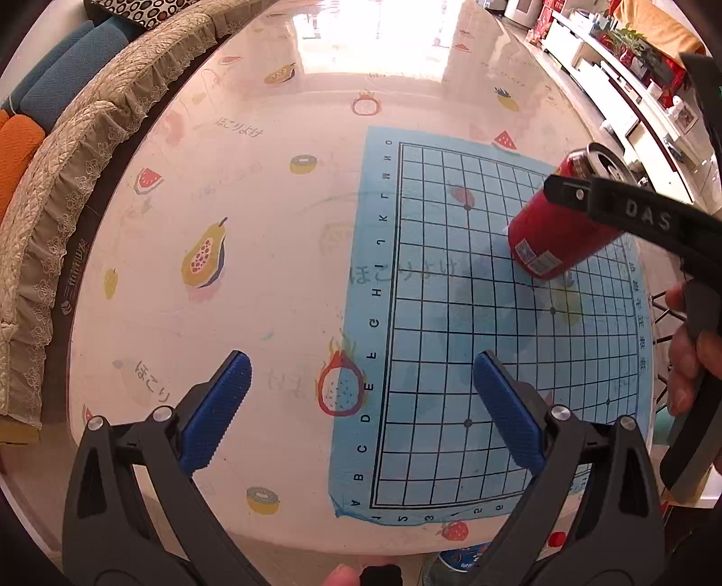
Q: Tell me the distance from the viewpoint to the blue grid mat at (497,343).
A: 19.1 centimeters
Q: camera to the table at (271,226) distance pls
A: 21.9 centimeters
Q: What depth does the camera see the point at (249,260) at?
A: 20.9 centimeters
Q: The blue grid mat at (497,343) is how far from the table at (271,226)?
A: 20.3 centimeters
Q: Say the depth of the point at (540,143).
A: 26.8 centimeters
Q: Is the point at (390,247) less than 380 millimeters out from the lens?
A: yes
